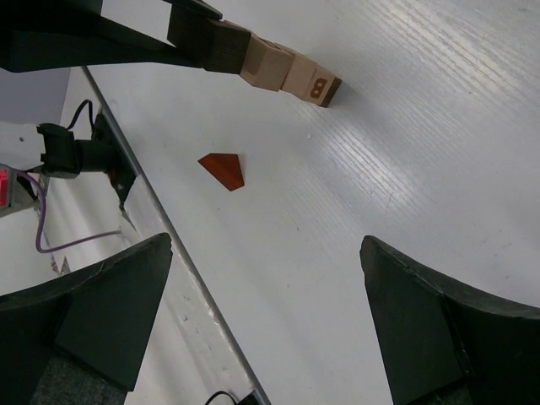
The side-to-side move that centers the gripper on the dark brown block at 216,44 is 3.5 cm left.
The gap between the jaw tips and the light tan block at 267,63 is about 14.9 cm.
The remaining forward travel before the fingers are even with the dark brown block at 216,44 is 13.3 cm.
